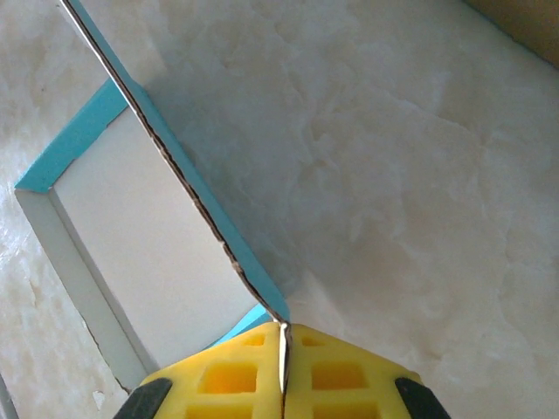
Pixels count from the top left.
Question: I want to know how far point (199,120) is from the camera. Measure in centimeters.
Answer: 25.4

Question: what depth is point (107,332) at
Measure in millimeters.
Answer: 279

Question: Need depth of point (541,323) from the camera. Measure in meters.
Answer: 0.186

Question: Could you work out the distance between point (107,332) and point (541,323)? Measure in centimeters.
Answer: 30.1

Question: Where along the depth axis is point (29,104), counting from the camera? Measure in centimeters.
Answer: 31.3

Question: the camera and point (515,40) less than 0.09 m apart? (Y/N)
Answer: N.

